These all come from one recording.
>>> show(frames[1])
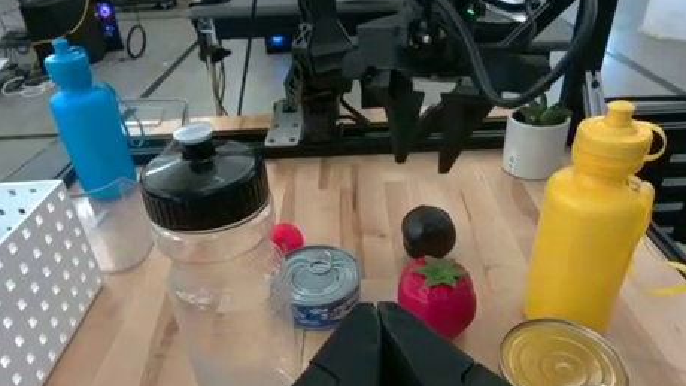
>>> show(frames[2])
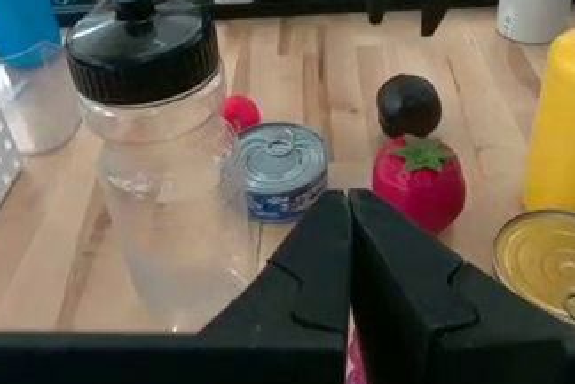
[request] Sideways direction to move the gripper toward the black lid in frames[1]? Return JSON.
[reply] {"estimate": "left"}
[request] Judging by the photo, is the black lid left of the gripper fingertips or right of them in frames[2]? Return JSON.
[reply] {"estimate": "left"}
